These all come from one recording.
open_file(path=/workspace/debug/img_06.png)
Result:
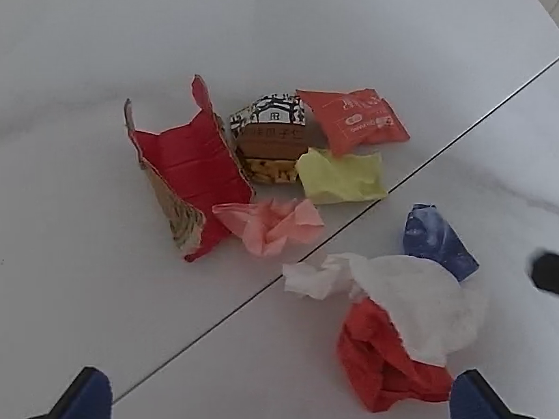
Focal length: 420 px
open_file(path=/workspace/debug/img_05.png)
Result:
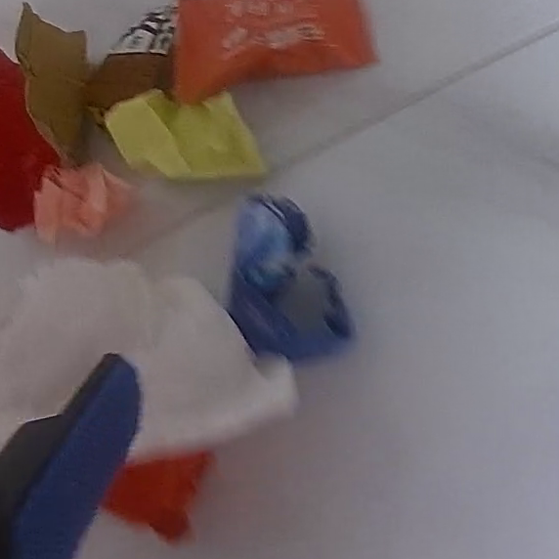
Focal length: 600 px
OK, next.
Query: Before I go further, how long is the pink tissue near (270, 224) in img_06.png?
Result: Approximately 5.2 cm.
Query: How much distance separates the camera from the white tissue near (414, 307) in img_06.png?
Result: Depth: 21.6 cm.
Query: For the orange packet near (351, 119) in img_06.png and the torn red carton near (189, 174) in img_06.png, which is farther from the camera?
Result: It's the orange packet.
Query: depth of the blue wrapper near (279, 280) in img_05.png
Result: Looks like 18.1 cm.
